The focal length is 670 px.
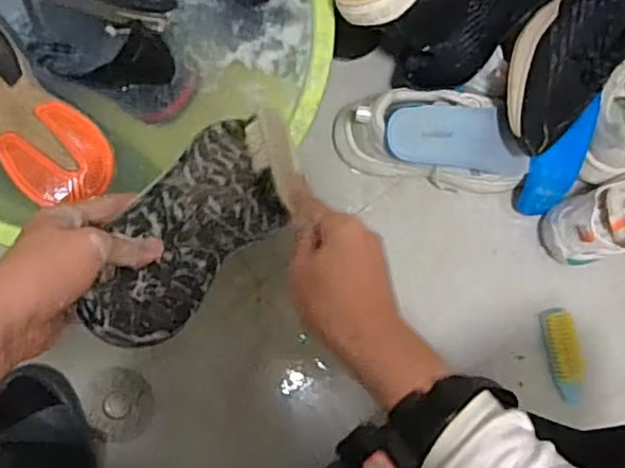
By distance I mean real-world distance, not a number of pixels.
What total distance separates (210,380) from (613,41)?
60.6cm

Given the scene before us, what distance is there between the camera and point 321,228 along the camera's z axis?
1.689ft

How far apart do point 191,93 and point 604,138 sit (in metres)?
0.485

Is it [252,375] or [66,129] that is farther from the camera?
[252,375]

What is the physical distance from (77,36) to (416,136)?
14.78 inches

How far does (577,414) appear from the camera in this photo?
32.81 inches

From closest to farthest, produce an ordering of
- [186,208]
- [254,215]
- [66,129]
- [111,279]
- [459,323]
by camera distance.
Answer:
[111,279], [186,208], [254,215], [66,129], [459,323]

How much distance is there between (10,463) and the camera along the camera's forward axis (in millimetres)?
633

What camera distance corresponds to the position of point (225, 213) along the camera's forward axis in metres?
0.539

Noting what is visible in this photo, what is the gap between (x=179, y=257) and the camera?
496 millimetres

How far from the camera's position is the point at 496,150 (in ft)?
2.630

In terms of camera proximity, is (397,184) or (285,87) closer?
(285,87)

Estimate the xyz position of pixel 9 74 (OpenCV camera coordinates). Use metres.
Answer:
(-0.297, -0.156, 0.654)

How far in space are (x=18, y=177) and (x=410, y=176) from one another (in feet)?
1.503

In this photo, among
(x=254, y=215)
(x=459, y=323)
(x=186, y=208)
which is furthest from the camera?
(x=459, y=323)

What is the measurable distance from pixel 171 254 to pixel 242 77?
270mm

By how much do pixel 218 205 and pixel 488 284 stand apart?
44.1 centimetres

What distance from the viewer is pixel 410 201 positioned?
84.7 centimetres

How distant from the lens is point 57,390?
2.546 feet

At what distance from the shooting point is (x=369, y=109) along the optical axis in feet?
2.462

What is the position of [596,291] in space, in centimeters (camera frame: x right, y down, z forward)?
(37.1, 7.5, 87.4)

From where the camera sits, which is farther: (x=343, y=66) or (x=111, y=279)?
(x=343, y=66)

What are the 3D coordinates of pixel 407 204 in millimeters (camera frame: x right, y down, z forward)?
(120, -37, 847)
